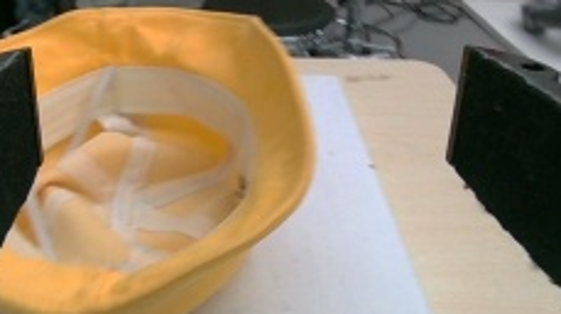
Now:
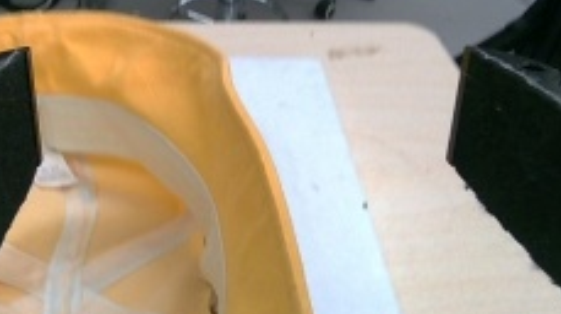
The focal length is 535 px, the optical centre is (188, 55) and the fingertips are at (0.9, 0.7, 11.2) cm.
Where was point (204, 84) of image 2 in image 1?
[245, 45]
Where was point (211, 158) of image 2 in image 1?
[253, 97]
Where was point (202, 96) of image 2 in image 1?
[243, 55]
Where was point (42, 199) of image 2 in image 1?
[110, 138]
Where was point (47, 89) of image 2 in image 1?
[120, 61]
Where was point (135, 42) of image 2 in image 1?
[189, 23]
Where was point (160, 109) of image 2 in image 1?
[209, 67]
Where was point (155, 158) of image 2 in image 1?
[205, 108]
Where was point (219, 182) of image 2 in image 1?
[259, 115]
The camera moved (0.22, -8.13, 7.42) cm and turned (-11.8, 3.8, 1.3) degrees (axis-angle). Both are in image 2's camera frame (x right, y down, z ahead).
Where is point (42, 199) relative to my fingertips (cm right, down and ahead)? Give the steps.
Match in image 1: (110, 138)
Lens distortion: small
Corrected for the turn = (110, 138) rotated by (11.8, -3.8, -1.3) degrees = (75, 30)
Disparity in y = 30 - 199 = -169 px
Pixels from centre = 30 - 55 = -25 px
Depth = (focal length · move down - pixels from centre · move ahead) / disparity = (535 · (-8.13) - (-25) · 7.42) / (-169) = (-4349.55 - (-185.5)) / (-169) = -4164.05 / (-169) = 24.6 cm
Right of the camera = (x - centre x) · depth / focal length = (42 - 188) · 24.6 / 535 = -6.7 cm
Down from the camera = (y - centre y) · depth / focal length = (199 - 55) · 24.6 / 535 = 6.6 cm
From the fingertips = (right, down, depth) - fingertips = (-6.7, 6.6, 24.6) - (0.9, 0.7, 11.2) = (-7.6, 5.9, 13.4) cm
Is that point where the fingertips would close? no
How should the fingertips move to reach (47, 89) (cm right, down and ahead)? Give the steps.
Match in image 1: (120, 61)
Lens distortion: small
Corrected for the turn = (120, 61) rotated by (11.8, -3.8, -1.3) degrees = (81, -49)
Disparity in y = -49 - 89 = -138 px
Pixels from centre = -49 - 55 = -104 px
Depth = (focal length · move down - pixels from centre · move ahead) / disparity = (535 · (-8.13) - (-104) · 7.42) / (-138) = (-4349.55 - (-771.68)) / (-138) = -3577.87 / (-138) = 25.9 cm
Right of the camera = (x - centre x) · depth / focal length = (47 - 188) · 25.9 / 535 = -6.8 cm
Down from the camera = (y - centre y) · depth / focal length = (89 - 55) · 25.9 / 535 = 1.6 cm
From the fingertips = (right, down, depth) - fingertips = (-6.8, 1.6, 25.9) - (0.9, 0.7, 11.2) = (-7.7, 0.9, 14.7) cm
Is that point where the fingertips would close? no
